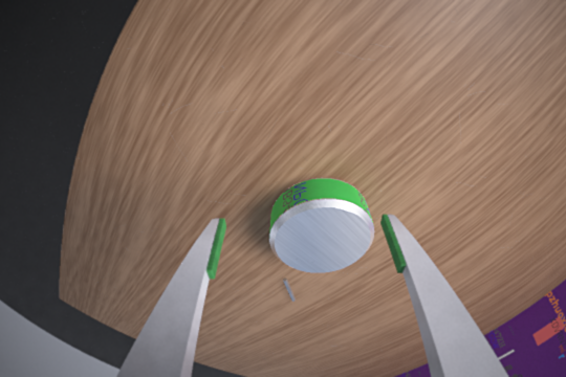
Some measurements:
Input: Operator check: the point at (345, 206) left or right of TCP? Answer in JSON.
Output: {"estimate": "right"}
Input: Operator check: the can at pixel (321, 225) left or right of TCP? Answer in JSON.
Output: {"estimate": "right"}
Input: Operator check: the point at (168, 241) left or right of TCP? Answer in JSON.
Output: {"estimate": "left"}
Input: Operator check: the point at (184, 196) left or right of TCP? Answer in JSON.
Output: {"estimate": "left"}
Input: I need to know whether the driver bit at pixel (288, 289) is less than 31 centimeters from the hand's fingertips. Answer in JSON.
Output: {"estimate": true}
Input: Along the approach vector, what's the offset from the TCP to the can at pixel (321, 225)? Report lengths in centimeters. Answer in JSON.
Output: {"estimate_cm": 6.0}
